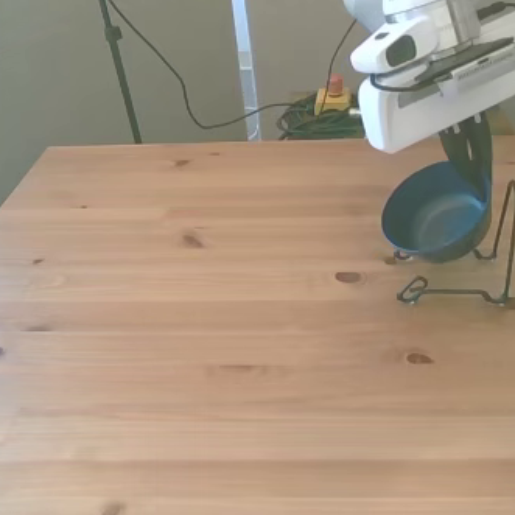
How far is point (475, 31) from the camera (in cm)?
58.5
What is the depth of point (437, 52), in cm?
59.1
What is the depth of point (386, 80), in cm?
57.7
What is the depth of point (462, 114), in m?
0.62
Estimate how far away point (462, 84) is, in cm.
61.5
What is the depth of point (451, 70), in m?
0.61
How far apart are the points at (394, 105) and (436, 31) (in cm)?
7.8
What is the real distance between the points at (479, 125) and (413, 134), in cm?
8.2
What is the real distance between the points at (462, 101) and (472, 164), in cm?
6.9
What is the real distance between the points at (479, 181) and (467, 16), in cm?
17.5
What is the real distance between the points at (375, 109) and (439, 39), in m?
0.09
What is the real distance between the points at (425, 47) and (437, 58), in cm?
2.7
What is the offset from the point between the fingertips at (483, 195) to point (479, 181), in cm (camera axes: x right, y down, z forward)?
-0.8, -1.5, -1.8
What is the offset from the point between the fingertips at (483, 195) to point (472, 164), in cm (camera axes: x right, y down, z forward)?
-1.8, -3.3, -2.5
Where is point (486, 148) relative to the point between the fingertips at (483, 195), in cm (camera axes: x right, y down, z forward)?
-0.3, -5.0, -2.3
